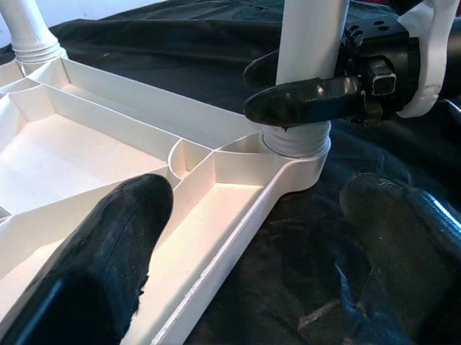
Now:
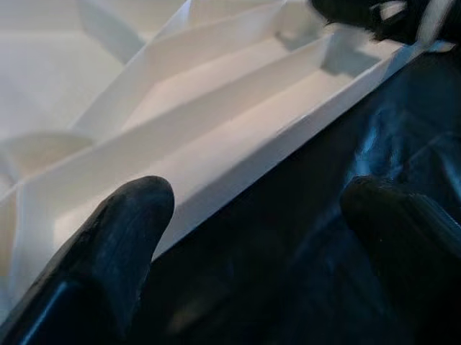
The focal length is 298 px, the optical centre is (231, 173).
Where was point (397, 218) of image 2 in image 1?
on the gripper
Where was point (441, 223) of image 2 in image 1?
on the gripper
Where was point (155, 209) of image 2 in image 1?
on the gripper
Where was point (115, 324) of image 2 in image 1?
on the gripper
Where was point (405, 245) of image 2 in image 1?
on the gripper
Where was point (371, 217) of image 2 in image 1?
on the gripper
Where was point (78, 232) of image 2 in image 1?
on the gripper
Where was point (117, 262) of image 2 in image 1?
on the gripper
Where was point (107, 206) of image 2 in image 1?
on the gripper
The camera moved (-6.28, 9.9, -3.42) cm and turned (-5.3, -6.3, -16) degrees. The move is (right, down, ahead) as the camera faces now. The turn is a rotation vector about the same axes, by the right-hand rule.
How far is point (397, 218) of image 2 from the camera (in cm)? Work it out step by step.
Same point in image 1: it moves with the camera, so can't triangulate
Depth ≈ 7.5 cm
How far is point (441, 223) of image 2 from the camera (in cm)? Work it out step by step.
Same point in image 1: it moves with the camera, so can't triangulate
Depth ≈ 6.6 cm
